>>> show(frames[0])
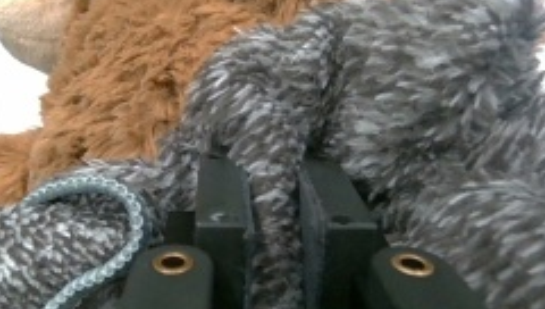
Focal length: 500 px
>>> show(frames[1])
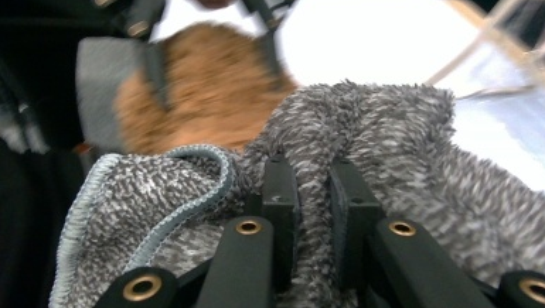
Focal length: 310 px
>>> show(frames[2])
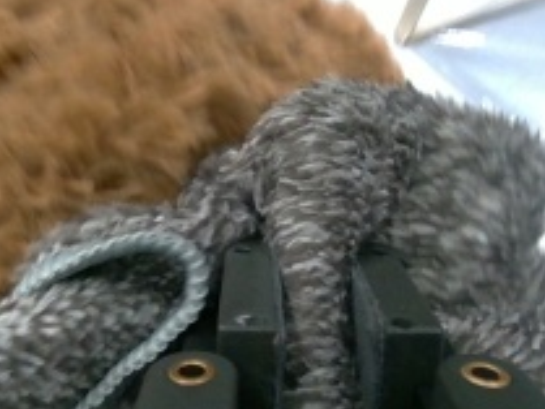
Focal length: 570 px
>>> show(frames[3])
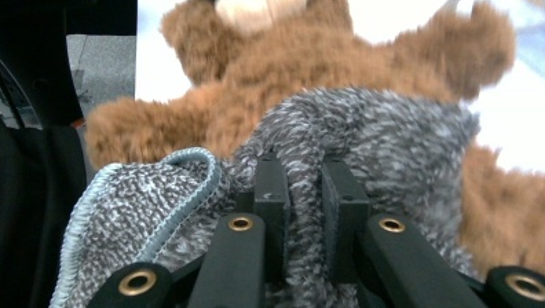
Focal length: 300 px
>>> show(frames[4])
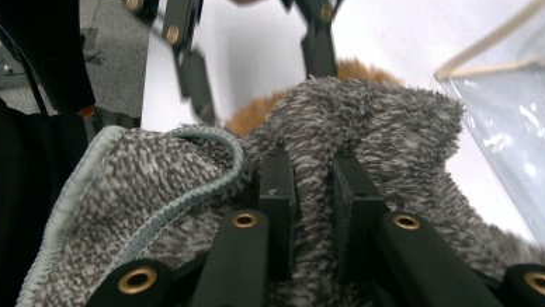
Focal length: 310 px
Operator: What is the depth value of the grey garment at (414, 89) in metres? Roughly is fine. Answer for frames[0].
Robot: 0.10
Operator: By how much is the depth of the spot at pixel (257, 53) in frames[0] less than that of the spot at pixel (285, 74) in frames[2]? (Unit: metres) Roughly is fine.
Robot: 0.06
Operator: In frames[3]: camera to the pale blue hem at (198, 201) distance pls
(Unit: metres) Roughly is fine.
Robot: 0.09
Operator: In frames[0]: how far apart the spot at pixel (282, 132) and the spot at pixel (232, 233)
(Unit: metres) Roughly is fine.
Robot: 0.03
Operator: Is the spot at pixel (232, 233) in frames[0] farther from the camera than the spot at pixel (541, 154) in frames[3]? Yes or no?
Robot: no
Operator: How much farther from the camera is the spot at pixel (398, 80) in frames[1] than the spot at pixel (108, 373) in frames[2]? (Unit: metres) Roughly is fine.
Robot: 0.30
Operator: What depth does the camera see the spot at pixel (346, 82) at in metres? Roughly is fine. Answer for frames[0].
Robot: 0.10
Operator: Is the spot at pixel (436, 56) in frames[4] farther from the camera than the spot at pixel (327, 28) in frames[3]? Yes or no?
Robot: yes
